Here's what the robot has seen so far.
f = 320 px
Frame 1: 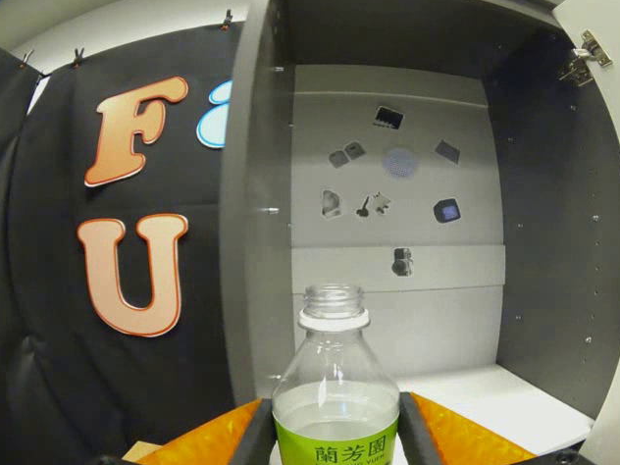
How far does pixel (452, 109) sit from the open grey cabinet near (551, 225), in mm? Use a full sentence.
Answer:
Between the open grey cabinet near (551, 225) and pixel (452, 109), the distance is 298 mm.
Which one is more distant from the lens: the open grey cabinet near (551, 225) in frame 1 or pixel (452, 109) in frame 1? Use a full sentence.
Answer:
For the open grey cabinet near (551, 225) in frame 1 versus pixel (452, 109) in frame 1, the deeper object is pixel (452, 109) in frame 1.
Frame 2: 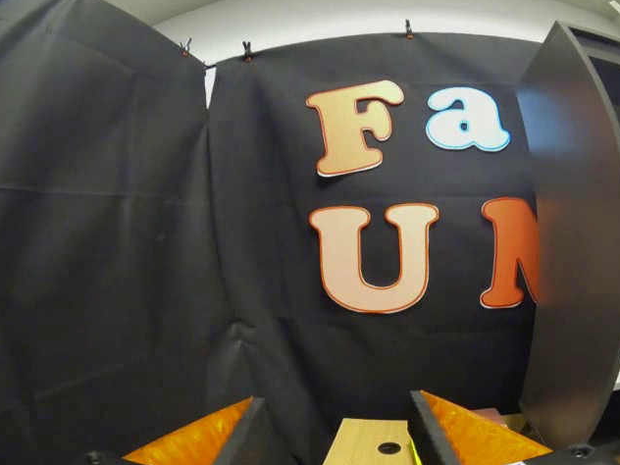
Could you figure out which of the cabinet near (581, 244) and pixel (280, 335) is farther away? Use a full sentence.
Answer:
Between the cabinet near (581, 244) and pixel (280, 335), the greater distance from the camera belongs to pixel (280, 335).
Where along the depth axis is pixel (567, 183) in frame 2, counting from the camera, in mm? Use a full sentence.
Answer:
The distance between the camera and pixel (567, 183) in frame 2 comes out to 401 mm.
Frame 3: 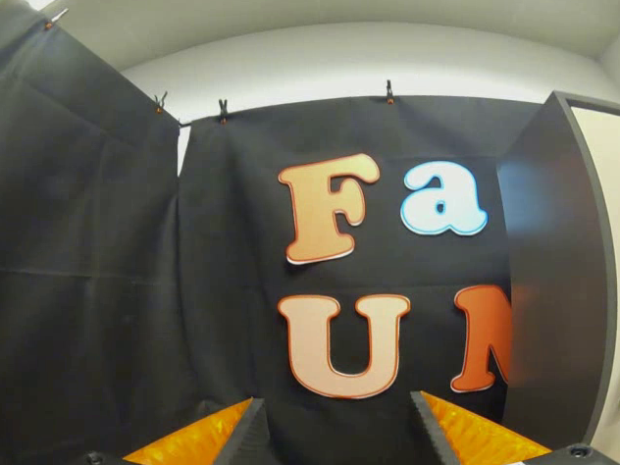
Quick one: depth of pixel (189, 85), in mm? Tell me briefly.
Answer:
From the lens, pixel (189, 85) is about 1440 mm away.
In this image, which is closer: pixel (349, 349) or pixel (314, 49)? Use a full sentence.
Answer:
Of pixel (349, 349) and pixel (314, 49), the lower depth value goes to pixel (349, 349).
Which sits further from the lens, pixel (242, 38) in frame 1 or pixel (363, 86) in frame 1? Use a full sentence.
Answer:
Between pixel (363, 86) in frame 1 and pixel (242, 38) in frame 1, the one lying at greater depth is pixel (363, 86) in frame 1.
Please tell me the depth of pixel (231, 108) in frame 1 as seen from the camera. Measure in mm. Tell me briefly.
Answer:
The camera depth at pixel (231, 108) in frame 1 is 182 mm.
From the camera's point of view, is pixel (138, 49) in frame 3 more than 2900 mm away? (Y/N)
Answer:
N
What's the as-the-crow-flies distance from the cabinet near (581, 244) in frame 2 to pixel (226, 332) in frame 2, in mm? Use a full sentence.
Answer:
The Euclidean distance from the cabinet near (581, 244) in frame 2 to pixel (226, 332) in frame 2 measures 912 mm.
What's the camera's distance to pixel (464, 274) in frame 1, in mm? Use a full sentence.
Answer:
The picture puts pixel (464, 274) in frame 1 at a depth of 444 mm.
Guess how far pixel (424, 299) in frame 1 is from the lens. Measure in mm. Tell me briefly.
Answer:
The depth of pixel (424, 299) in frame 1 is 444 mm.
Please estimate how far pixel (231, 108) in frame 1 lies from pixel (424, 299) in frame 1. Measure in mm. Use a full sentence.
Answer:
As the crow flies, pixel (231, 108) in frame 1 to pixel (424, 299) in frame 1 is 402 mm.
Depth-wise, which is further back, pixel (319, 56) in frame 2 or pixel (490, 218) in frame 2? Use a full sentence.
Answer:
Of the pair pixel (319, 56) in frame 2 and pixel (490, 218) in frame 2, the one farther out is pixel (319, 56) in frame 2.
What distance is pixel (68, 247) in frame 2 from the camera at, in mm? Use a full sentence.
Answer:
Looking through the camera, pixel (68, 247) in frame 2 is about 448 mm away.
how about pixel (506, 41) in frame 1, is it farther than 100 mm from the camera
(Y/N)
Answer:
Y
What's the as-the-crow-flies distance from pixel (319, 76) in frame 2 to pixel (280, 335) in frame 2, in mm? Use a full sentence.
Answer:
The distance from pixel (319, 76) in frame 2 to pixel (280, 335) in frame 2 is 961 mm.
